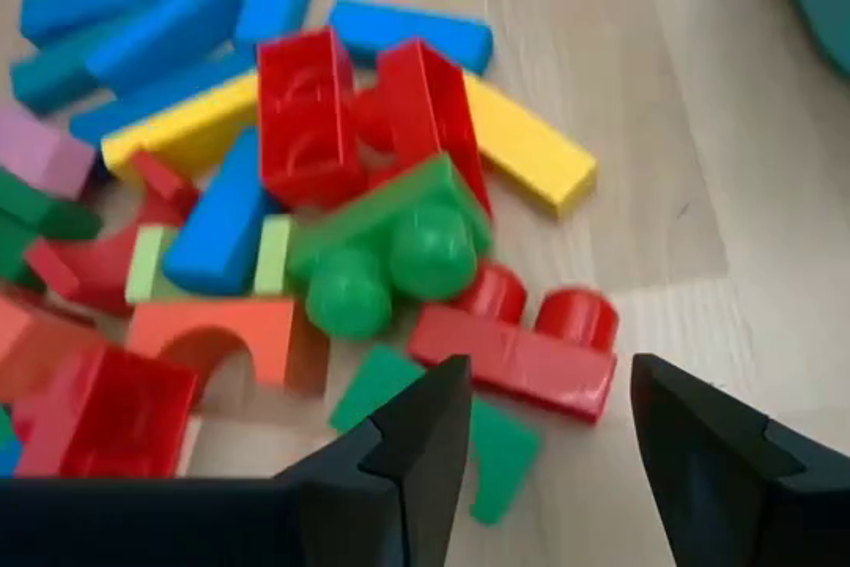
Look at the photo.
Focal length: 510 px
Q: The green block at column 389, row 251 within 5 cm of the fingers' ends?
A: no
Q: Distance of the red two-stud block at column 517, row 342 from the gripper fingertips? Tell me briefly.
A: Straight-line range from the fingertips to the red two-stud block at column 517, row 342: 1.9 in.
